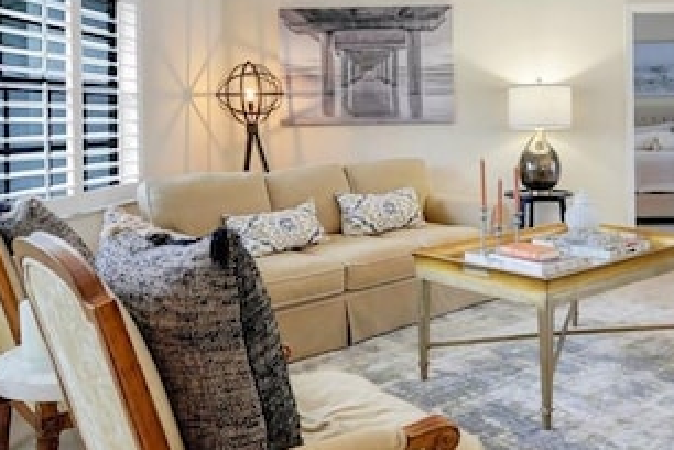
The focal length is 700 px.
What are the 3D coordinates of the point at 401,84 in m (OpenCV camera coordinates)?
(0.51, -1.08, 5.29)

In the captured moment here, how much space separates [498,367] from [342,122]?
2567mm

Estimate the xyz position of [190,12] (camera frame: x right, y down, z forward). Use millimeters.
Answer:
(-1038, -1545, 5105)

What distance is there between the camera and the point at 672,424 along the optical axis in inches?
107

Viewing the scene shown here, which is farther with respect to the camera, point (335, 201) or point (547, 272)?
point (335, 201)

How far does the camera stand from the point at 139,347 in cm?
130

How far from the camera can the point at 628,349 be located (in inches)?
140

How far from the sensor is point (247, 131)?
5533 mm

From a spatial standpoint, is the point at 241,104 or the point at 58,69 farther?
the point at 241,104

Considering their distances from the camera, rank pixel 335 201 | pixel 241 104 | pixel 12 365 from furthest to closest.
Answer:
pixel 241 104
pixel 335 201
pixel 12 365

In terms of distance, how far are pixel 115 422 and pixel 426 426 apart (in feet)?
1.98

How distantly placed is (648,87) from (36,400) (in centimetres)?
829

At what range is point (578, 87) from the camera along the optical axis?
16.7 ft

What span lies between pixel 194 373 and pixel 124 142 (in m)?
3.34

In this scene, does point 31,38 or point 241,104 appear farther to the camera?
point 241,104

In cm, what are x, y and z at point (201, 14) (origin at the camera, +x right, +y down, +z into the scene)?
(-99, -158, 525)

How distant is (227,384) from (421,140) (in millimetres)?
4192

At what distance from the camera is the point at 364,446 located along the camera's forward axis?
144 centimetres

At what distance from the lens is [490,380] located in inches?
130

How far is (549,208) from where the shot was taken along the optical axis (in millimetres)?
5305

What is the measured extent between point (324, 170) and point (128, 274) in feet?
10.7

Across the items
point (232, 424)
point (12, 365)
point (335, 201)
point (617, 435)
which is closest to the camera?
point (232, 424)

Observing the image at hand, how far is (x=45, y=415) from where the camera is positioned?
2444 mm
